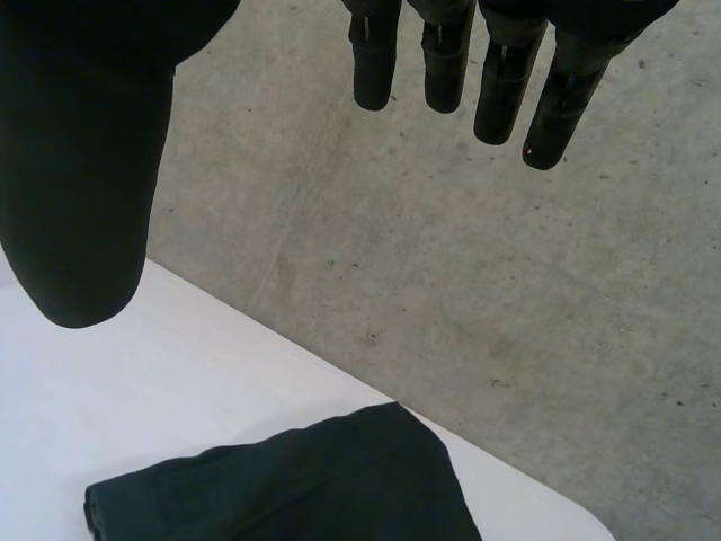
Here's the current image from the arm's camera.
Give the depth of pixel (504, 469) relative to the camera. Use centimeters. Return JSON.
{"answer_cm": 67.4}
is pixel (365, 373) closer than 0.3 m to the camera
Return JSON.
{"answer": false}
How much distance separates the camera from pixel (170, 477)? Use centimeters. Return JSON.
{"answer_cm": 35.4}
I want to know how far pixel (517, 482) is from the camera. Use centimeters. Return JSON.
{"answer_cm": 65.5}
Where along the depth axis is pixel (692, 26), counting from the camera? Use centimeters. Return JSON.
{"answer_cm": 57.1}
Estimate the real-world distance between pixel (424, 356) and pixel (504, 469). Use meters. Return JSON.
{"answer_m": 0.207}
